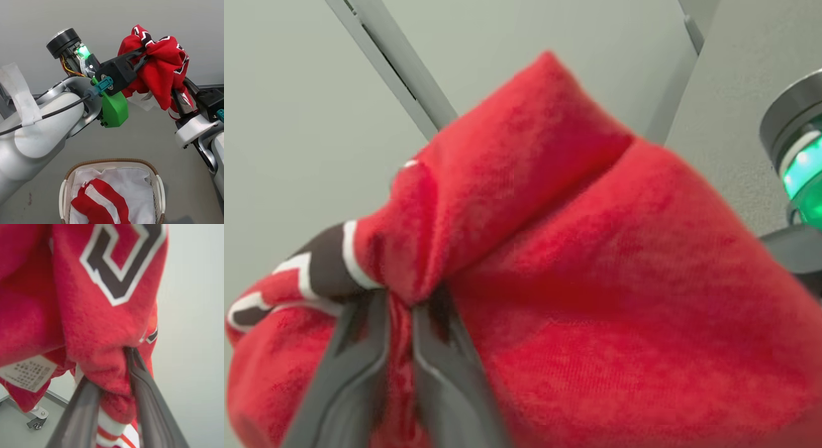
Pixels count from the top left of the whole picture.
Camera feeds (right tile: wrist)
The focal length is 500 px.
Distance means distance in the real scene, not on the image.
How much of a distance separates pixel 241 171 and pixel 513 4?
58.6cm

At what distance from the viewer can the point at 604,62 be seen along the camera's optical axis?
1088 millimetres

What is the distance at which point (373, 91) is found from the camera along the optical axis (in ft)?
2.100

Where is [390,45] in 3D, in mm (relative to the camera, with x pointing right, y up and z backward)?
(-182, 252, -680)

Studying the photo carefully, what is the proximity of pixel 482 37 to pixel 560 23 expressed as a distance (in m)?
0.224

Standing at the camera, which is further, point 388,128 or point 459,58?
point 459,58

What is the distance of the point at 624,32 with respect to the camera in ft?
3.808

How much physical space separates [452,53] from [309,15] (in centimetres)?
24.8

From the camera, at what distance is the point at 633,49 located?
3.872 ft

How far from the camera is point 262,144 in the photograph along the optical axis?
50.4 centimetres

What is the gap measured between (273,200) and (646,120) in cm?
88.8

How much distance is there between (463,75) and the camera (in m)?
0.781

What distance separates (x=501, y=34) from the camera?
855 mm

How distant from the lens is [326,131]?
0.575 meters

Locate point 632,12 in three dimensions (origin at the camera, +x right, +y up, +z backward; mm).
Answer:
(229, 462, -1195)

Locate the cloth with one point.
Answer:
[596, 362]
